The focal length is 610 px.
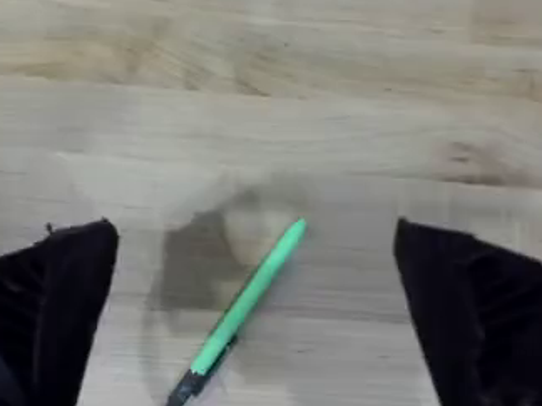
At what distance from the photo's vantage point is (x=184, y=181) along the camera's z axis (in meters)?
0.382

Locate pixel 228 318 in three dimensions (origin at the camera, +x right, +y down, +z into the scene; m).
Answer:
(-0.026, 0.070, 0.374)

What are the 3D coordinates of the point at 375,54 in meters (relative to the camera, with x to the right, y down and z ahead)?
(0.067, -0.096, 0.394)

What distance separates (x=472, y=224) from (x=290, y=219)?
4.56 inches

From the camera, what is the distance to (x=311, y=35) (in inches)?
15.42

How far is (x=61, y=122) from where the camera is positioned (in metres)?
0.379

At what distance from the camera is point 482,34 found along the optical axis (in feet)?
1.309

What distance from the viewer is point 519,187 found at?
39.6 cm

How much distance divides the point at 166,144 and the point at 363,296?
15.6 cm

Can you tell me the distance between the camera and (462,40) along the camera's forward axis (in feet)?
1.306

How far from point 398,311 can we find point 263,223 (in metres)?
0.101

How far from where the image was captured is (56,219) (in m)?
0.376

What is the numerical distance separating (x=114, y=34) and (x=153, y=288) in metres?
0.163

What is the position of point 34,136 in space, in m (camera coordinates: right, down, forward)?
(-0.148, -0.042, 0.378)

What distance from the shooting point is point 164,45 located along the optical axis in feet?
1.265

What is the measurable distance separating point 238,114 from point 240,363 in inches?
6.13

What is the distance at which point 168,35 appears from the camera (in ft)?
1.266

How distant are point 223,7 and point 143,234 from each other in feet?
0.504
